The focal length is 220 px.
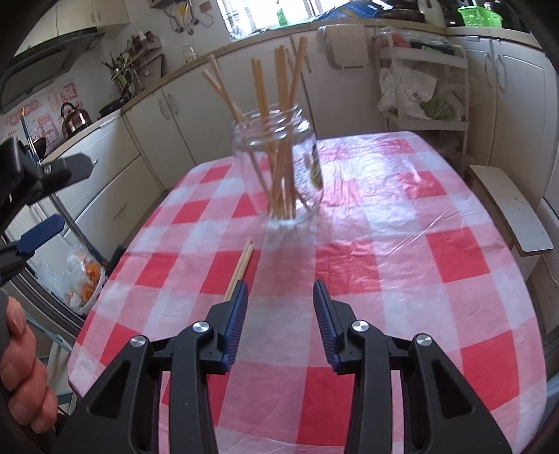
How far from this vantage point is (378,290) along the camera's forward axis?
15.1 cm

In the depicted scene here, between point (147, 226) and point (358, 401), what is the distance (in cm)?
36.8

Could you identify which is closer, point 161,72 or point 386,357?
point 386,357

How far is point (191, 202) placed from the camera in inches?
13.05

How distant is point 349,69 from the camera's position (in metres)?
0.67

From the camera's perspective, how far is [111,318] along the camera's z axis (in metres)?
0.18

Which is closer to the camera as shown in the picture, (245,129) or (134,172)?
(245,129)

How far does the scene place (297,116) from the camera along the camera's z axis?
0.571 ft

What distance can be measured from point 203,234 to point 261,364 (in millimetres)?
179

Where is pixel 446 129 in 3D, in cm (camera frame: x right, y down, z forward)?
(64.0, -40.7, 57.4)

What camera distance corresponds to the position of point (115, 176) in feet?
3.11

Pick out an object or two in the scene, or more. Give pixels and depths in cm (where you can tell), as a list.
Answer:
- white stool (507, 206)
- clear glass jar (280, 167)
- red-and-white checked table (384, 251): 17.5 cm

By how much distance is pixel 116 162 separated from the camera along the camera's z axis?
95.2 cm

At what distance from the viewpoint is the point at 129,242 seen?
1023mm

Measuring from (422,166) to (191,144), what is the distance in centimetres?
117.8

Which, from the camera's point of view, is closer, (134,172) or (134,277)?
(134,277)

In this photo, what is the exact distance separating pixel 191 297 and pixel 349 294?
0.15 m

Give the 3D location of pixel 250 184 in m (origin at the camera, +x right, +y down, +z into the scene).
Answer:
(-0.030, -0.049, 0.204)
